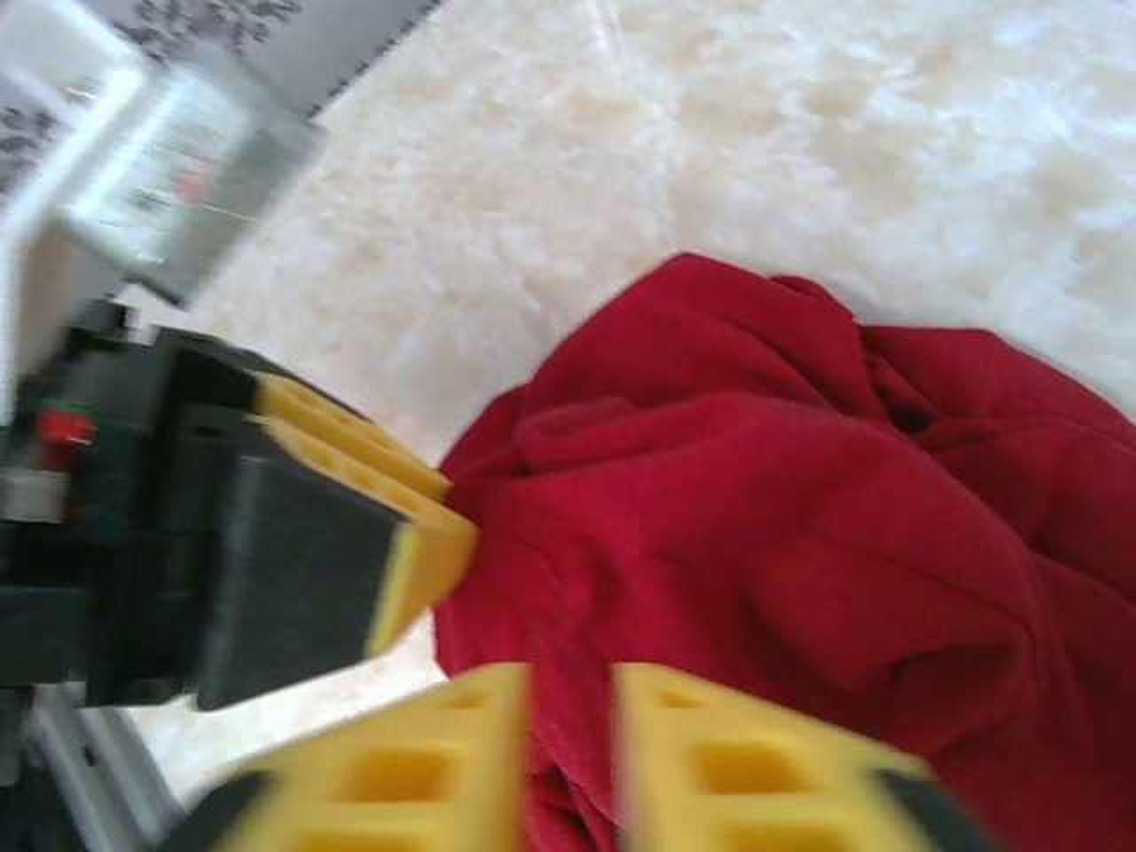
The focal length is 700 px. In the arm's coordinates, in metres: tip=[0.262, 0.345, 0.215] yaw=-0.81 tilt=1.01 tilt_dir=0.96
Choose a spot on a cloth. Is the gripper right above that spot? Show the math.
Cloth: at (829, 515)
Going straight down, the gripper lands at: (731, 789)
Offset right in the picture ~ 0.043 m
Offset up in the picture ~ 0.054 m
Picture right, in the arm's axes = (cos(yaw), sin(yaw)) = (cos(-0.81), sin(-0.81)) = (0.689, -0.724)
Picture up, in the arm's axes = (-sin(yaw), cos(yaw)) = (0.724, 0.689)
Move = offset right * picture right + offset up * picture up = 0.043 * (0.689, -0.724) + 0.054 * (0.724, 0.689) = (0.069, 0.006) m
New position = tip + move = (0.262, 0.345) + (0.069, 0.006) = (0.331, 0.351) m
Distance to move = sqrt(0.069**2 + 0.006**2) = 0.069 m
Lined up (within 0.02 m)? 0.069 >= 0.02, so no
